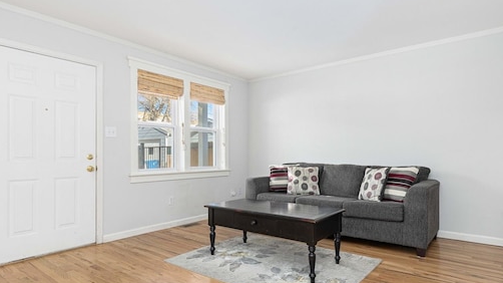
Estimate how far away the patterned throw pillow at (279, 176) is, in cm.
437.1
